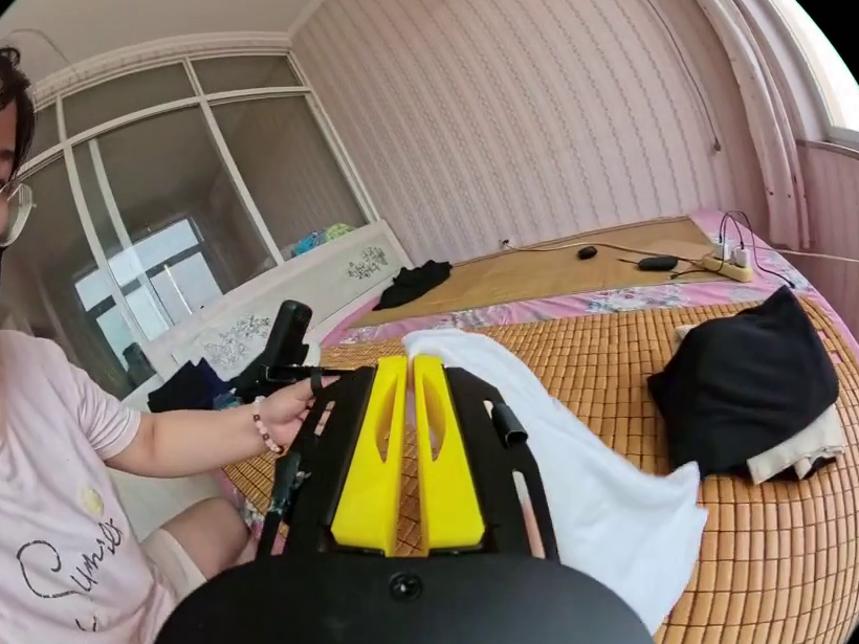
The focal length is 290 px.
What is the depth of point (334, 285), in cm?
181.5
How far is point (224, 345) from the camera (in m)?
1.35
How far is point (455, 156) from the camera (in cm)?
157.1
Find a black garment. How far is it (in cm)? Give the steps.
Pixel: (411, 285)
Opposite edges: (376, 305), (443, 262)
Apparent size = √((443 − 376)² + (305 − 262)²) = 80 px
Real size ≈ 55.2 cm
Distance = focal length × real size / apparent size = 290 × 55.2 / 80 = 200.1 cm
